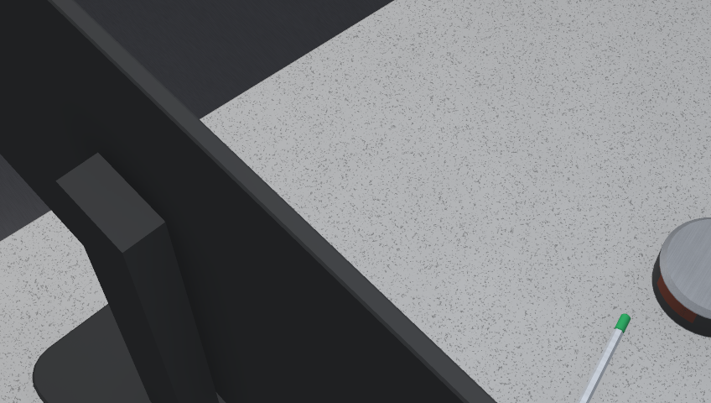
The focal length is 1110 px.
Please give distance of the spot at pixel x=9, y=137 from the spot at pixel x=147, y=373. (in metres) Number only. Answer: 0.182
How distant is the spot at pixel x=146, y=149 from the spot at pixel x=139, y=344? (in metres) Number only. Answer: 0.202
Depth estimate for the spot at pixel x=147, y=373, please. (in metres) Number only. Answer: 0.693
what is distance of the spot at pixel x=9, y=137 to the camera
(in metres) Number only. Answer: 0.730
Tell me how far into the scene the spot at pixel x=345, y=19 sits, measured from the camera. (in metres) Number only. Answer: 1.965
